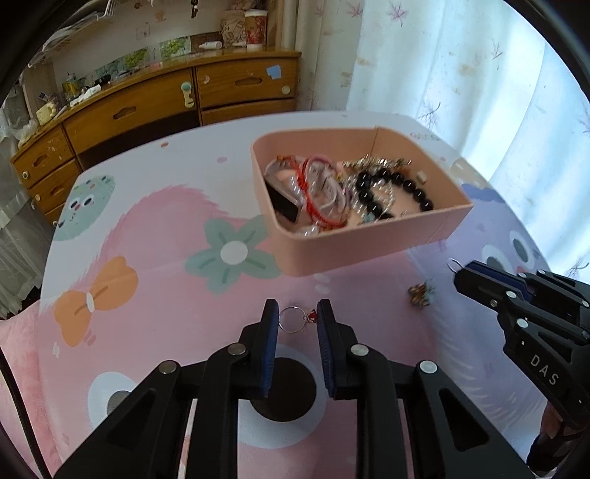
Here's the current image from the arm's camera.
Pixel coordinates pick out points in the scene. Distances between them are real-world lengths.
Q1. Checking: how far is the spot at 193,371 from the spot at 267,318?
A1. About 3.7 cm

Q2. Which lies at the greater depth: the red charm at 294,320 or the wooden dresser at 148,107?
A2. The wooden dresser

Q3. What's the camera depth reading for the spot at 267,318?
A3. About 8.9 cm

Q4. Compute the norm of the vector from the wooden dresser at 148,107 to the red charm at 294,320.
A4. About 76.2 cm

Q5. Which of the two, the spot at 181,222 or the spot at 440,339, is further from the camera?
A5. The spot at 181,222

